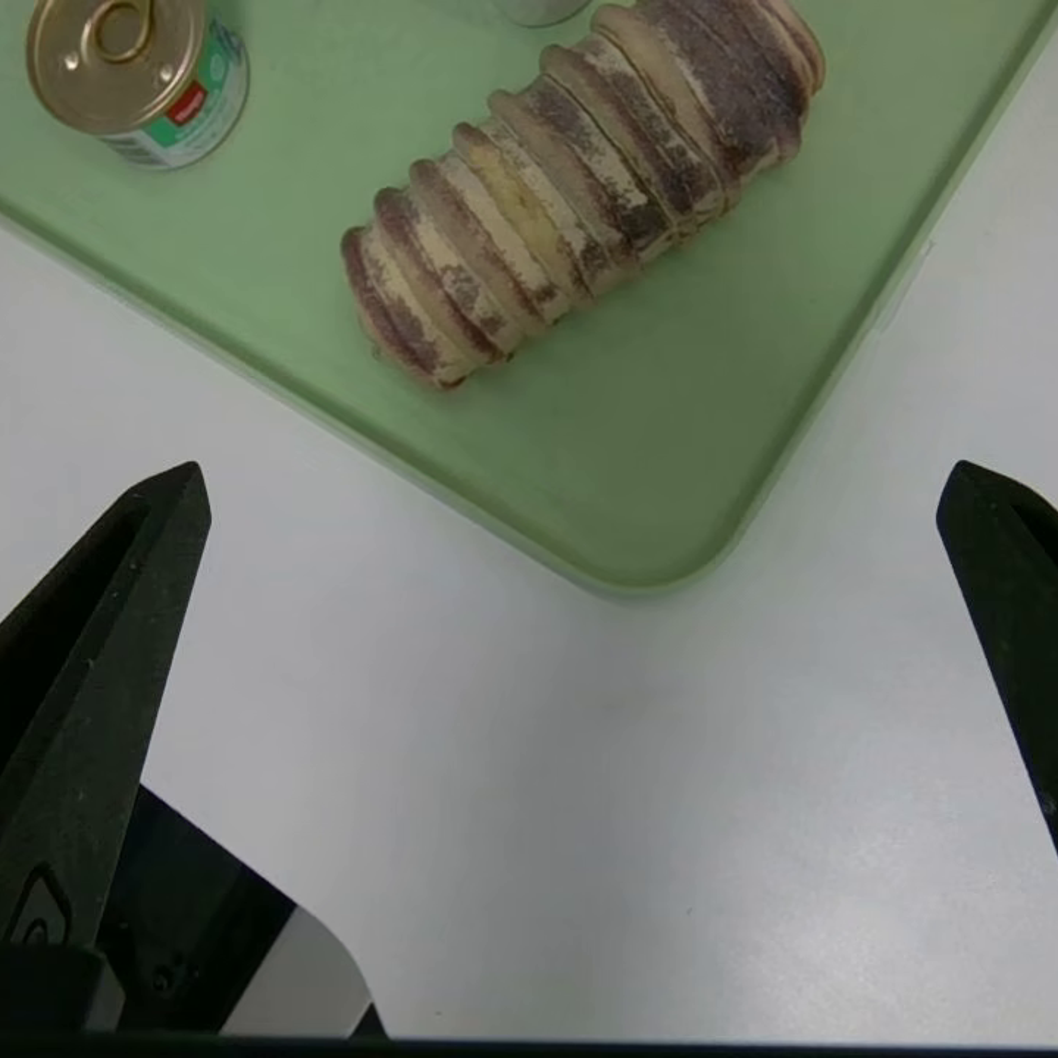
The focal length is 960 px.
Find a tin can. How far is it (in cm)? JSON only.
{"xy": [137, 60], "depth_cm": 30.9}
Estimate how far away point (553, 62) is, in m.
0.271
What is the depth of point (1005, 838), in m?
0.269
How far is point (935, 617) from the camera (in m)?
0.277
